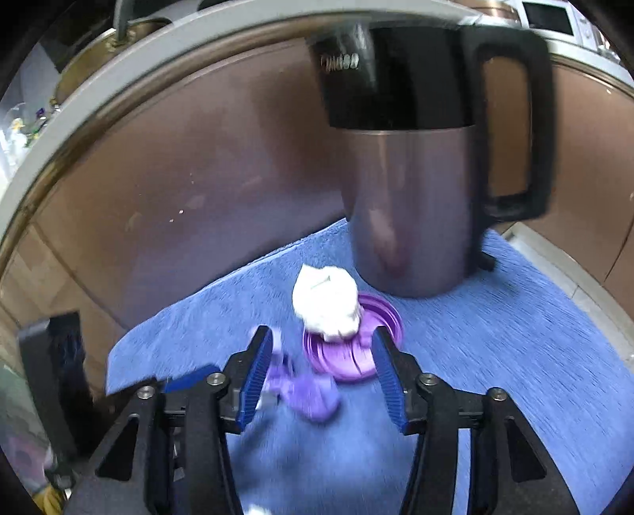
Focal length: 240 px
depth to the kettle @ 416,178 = 149 mm
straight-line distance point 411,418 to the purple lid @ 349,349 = 146 mm
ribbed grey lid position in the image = not in the image
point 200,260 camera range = 311 mm
